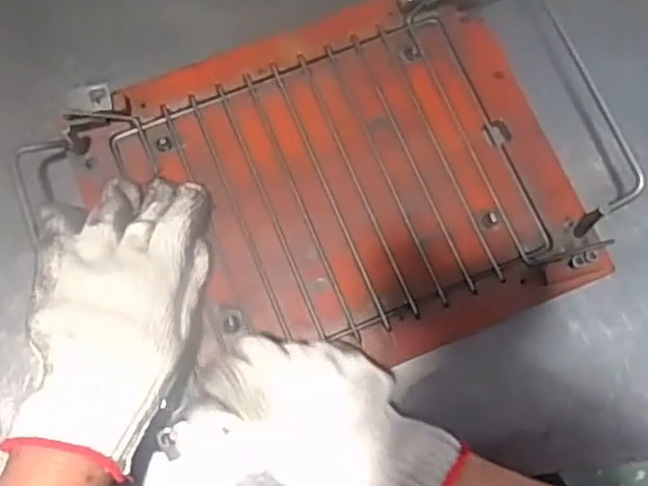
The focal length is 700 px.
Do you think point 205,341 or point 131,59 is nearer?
point 205,341

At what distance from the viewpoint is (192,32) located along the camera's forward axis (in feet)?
1.65

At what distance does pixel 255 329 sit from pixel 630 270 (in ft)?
0.82

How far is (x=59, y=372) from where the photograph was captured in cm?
37.0

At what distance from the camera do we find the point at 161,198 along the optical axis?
0.44m

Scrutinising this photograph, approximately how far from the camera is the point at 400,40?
0.49 m

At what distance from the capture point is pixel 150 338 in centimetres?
37.8

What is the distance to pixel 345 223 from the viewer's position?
1.503 ft

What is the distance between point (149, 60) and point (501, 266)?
0.924 ft

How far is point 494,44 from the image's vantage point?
49.0 cm

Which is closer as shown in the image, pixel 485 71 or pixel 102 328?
pixel 102 328

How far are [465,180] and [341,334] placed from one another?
133 mm

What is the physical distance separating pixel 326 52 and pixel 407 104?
0.07 meters

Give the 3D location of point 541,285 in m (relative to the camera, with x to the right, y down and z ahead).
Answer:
(0.139, 0.027, 0.445)

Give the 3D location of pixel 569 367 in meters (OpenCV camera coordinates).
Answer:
(0.159, 0.081, 0.449)

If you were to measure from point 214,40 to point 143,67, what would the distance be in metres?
0.05

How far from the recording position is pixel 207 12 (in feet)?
1.66

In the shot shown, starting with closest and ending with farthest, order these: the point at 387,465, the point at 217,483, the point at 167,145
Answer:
the point at 387,465
the point at 217,483
the point at 167,145

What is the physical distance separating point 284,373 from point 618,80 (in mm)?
313

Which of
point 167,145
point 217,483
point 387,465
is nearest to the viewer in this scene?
point 387,465

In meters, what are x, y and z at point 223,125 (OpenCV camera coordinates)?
(-0.068, -0.080, 0.474)

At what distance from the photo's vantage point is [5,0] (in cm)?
51.6

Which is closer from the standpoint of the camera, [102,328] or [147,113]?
[102,328]
